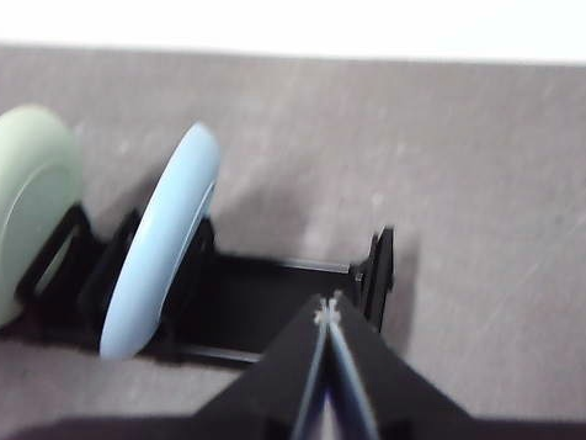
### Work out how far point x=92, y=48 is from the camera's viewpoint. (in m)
0.887 m

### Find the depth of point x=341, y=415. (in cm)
10.4 cm

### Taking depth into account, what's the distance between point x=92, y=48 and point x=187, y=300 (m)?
0.551 m

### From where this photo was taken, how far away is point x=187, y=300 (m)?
0.513 m

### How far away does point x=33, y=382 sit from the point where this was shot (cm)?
51.1 cm

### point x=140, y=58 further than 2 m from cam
no

